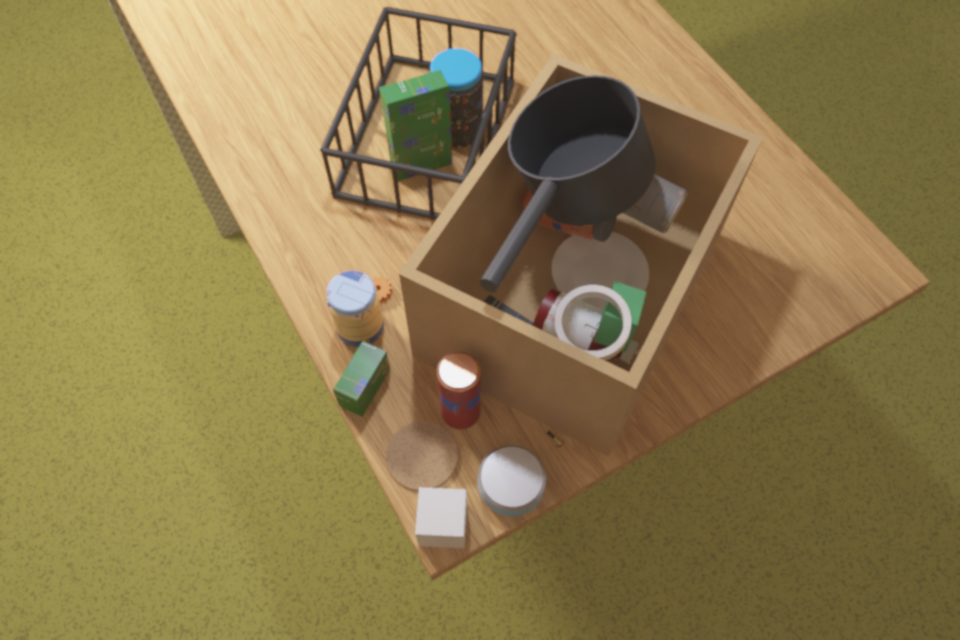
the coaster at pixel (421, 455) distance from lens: 1098mm.
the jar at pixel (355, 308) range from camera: 1088mm.
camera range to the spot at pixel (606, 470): 1092mm.
